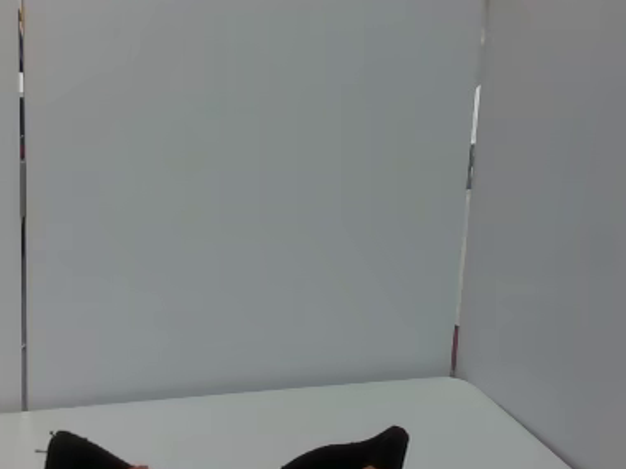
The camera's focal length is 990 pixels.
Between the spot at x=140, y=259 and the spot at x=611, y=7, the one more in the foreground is the spot at x=611, y=7.
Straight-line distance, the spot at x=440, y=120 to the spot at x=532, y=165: 10 cm.
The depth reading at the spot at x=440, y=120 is 91 cm.
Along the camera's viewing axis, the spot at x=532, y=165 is 85 cm out.
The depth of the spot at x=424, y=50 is 89 cm.
